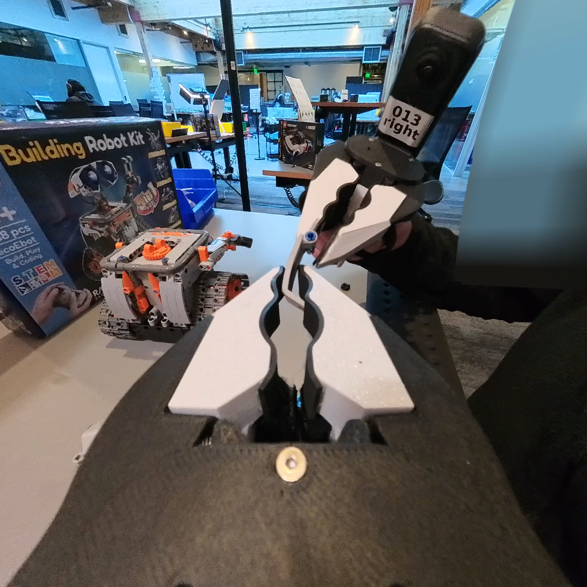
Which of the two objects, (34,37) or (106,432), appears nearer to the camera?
(106,432)

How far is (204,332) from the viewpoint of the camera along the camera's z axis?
0.087 meters

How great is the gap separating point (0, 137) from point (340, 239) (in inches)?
13.89

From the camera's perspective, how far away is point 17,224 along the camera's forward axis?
268 millimetres

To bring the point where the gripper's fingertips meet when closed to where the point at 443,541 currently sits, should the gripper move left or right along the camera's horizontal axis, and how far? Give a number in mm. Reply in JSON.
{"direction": "right", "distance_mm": 24}

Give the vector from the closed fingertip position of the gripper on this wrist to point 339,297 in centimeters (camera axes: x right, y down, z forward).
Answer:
(2.0, 1.7, -4.6)

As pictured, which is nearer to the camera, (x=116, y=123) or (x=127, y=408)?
(x=127, y=408)

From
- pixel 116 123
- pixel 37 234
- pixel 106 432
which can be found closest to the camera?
pixel 106 432

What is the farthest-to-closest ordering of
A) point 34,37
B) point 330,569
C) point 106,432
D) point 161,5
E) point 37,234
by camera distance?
point 161,5 → point 34,37 → point 37,234 → point 106,432 → point 330,569

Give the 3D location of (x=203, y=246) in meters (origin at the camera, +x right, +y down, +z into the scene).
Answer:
(-0.102, -0.053, 0.280)

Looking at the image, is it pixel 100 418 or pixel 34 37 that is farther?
pixel 34 37

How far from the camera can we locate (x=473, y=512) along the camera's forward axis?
43 mm

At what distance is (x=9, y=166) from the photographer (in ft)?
0.830

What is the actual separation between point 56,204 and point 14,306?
0.421 ft

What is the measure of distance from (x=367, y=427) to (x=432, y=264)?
0.991 ft

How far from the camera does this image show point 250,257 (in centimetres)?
49.8

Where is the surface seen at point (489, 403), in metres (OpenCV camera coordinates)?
(0.193, 0.108, 0.243)

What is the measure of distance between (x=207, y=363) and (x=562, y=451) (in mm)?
241

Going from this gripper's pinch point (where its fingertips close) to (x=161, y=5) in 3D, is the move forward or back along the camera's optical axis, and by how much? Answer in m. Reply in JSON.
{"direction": "forward", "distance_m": 4.796}

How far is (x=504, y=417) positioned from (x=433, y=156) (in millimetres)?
2296

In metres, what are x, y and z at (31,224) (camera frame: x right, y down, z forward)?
(-0.298, -0.079, 0.281)

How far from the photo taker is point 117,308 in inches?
10.75

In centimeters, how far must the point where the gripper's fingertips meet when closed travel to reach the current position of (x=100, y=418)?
24.9

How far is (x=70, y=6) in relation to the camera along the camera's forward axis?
16.014 ft

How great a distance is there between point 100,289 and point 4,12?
24.599 feet

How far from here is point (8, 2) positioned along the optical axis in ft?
13.606

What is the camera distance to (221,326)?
90mm
